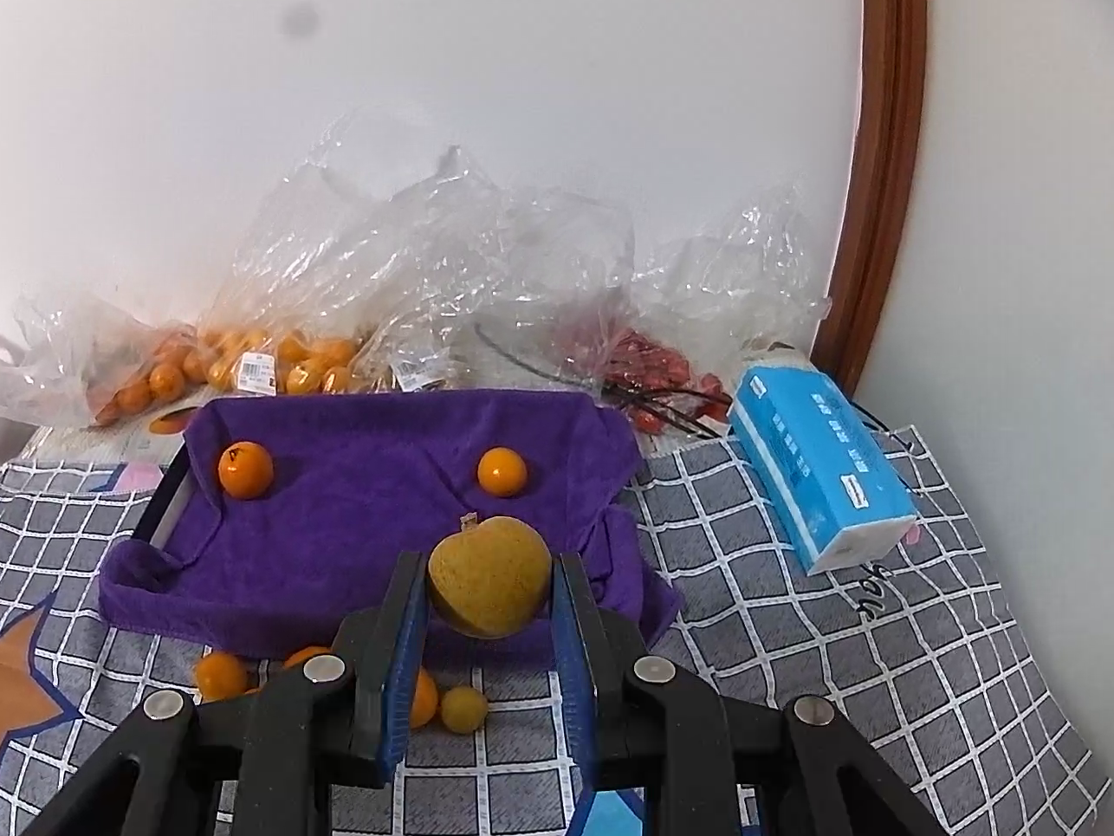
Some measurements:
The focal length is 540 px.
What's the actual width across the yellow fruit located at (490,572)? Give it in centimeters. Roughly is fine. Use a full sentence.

The real width of the yellow fruit located at (490,572) is roughly 3 centimeters.

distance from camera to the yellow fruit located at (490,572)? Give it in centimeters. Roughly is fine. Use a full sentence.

From the look of it, the yellow fruit located at (490,572) is 11 centimeters from the camera.

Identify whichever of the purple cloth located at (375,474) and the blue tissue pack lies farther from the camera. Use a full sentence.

Of the purple cloth located at (375,474) and the blue tissue pack, the more distant from the viewpoint is the purple cloth.

